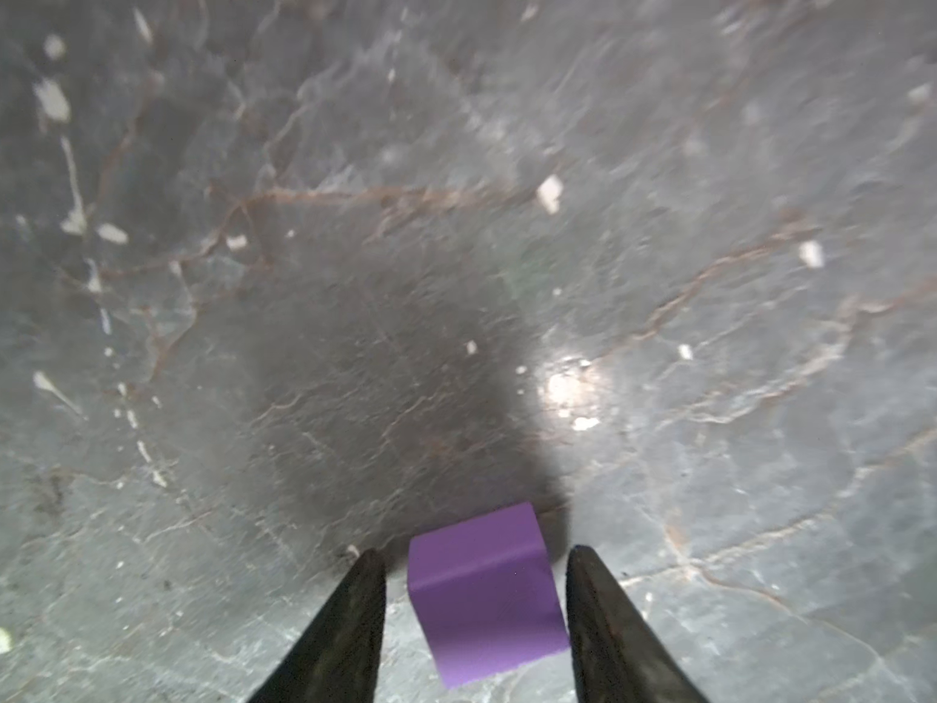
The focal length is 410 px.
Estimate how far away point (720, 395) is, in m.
0.095
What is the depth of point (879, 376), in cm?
9.8
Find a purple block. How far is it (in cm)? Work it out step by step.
Pixel: (483, 595)
Edges: (417, 617), (552, 575)
Apparent size = √((552 − 417)² + (617 − 575)²) = 141 px
True size ≈ 3.0 cm
Distance from the camera = focal length × true size / apparent size = 410 × 3.0 / 141 = 8.7 cm
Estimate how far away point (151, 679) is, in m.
0.101
